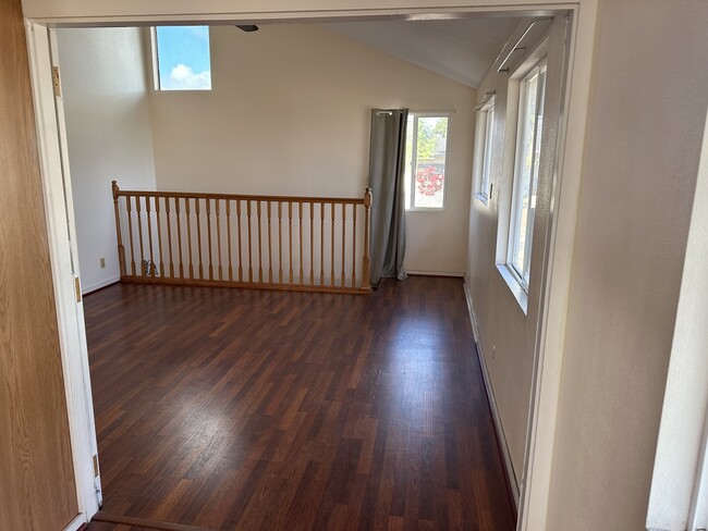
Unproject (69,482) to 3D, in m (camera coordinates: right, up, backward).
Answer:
(-1.11, -0.85, -1.87)

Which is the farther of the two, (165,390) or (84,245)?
(84,245)

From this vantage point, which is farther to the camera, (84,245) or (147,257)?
(147,257)

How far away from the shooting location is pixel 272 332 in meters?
4.12

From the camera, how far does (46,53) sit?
1.66 meters

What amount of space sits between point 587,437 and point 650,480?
0.38 meters

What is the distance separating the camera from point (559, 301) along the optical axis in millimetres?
1487

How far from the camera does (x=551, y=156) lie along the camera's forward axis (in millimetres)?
1800

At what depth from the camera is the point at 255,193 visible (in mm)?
6445

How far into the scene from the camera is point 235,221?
645 cm

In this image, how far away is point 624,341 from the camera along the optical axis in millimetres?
1048

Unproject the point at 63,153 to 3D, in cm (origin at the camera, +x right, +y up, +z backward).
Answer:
(-108, 42, -178)

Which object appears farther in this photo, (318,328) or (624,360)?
(318,328)

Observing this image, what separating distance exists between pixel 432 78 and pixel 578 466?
17.3 ft

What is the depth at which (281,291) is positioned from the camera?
5.44m

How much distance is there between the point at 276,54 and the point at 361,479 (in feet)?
17.6

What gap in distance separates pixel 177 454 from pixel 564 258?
6.71 ft

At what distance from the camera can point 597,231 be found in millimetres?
1248

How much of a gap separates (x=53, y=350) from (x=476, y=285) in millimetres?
3457

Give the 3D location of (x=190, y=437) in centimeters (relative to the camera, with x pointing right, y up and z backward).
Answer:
(-87, -92, -254)

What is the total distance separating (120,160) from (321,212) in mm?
2621

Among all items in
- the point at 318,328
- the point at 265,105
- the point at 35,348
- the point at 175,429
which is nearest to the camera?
the point at 35,348

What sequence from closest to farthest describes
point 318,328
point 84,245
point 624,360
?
point 624,360
point 318,328
point 84,245
